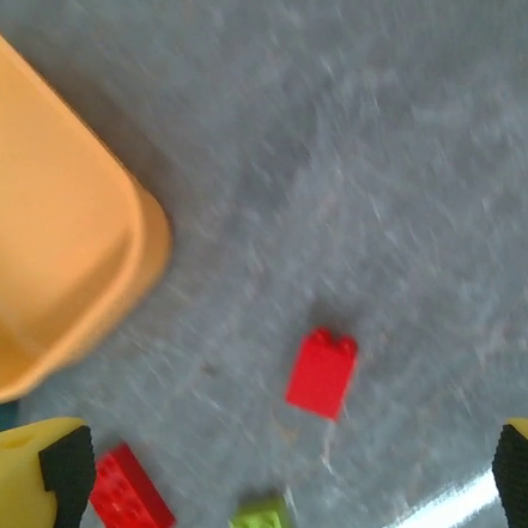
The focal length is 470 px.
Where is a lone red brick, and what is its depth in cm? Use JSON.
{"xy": [321, 372], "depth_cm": 26.1}
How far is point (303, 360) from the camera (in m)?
0.263
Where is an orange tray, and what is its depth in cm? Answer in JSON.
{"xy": [11, 243], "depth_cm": 33.0}
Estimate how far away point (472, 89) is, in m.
0.277
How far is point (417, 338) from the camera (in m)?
0.280
